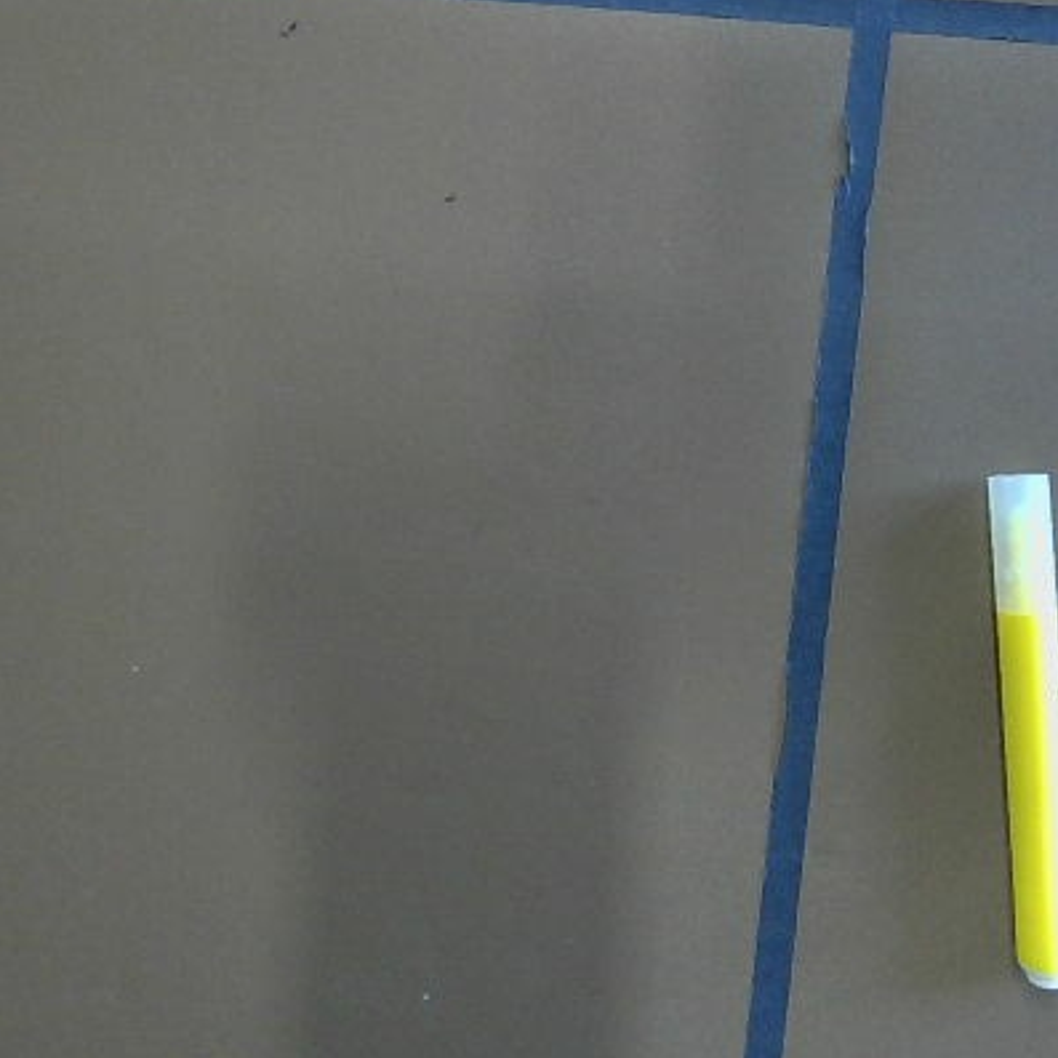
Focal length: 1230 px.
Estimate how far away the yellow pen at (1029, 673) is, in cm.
32.2
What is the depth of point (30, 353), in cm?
34.5
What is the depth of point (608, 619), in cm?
33.5
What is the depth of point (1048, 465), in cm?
32.8
